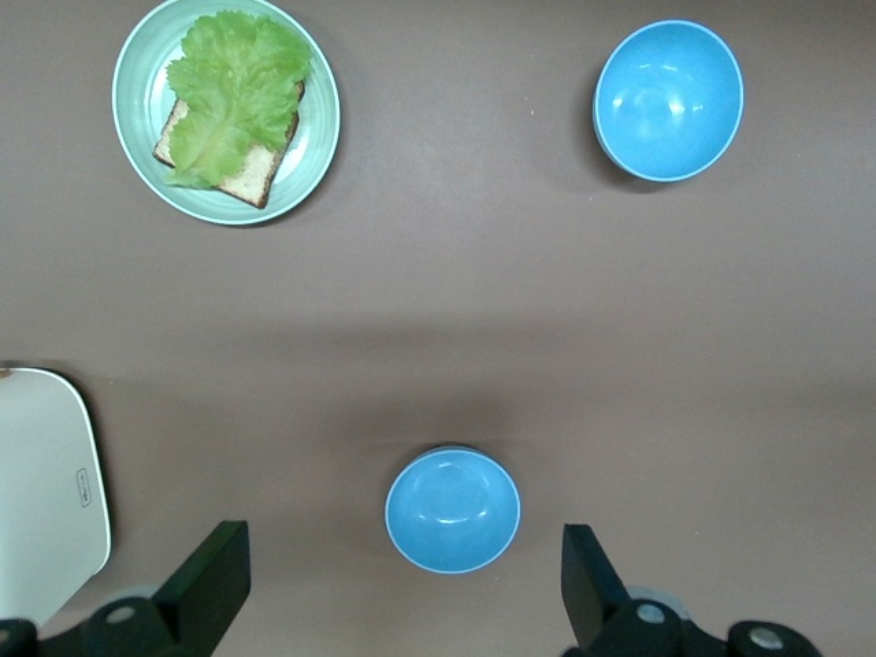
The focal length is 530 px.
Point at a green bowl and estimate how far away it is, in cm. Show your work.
Location: (144, 96)
Edge pixels: (114, 112), (340, 112)
Span in pixels = 340 - 114 = 226 px
True span: about 20.1 cm
Depth = focal length * true span / span in pixels = 530 * 20.1 / 226 = 47.1 cm
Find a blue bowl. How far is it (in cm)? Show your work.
Location: (667, 101)
Edge pixels: (594, 101), (742, 101)
Span in pixels = 742 - 594 = 148 px
True span: about 13.0 cm
Depth = focal length * true span / span in pixels = 530 * 13.0 / 148 = 46.6 cm
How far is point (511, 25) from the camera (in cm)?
49.5
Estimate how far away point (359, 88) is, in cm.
49.9
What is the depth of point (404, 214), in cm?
52.3
